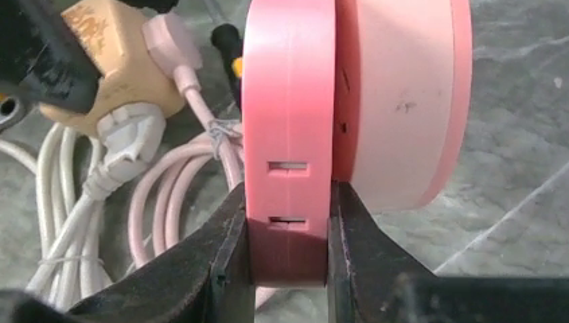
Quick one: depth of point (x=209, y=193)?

334 mm

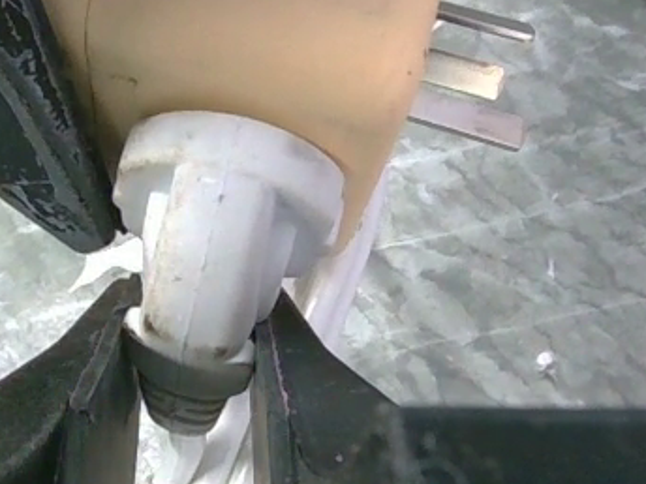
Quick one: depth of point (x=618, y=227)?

271 mm

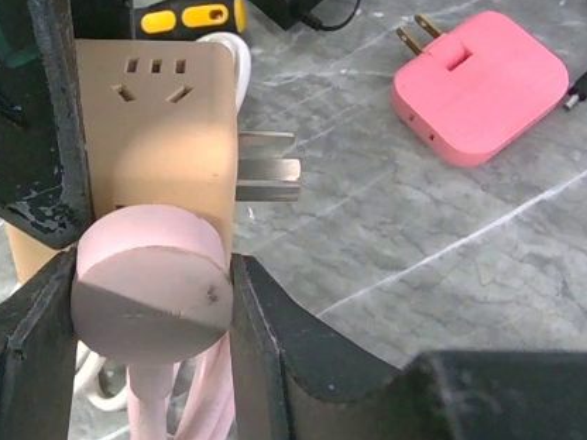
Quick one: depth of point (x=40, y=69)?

103 mm

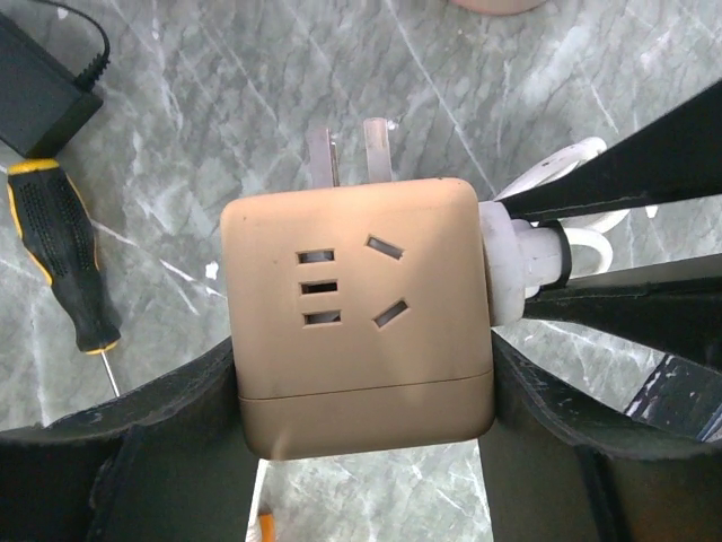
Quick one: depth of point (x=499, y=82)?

241 mm

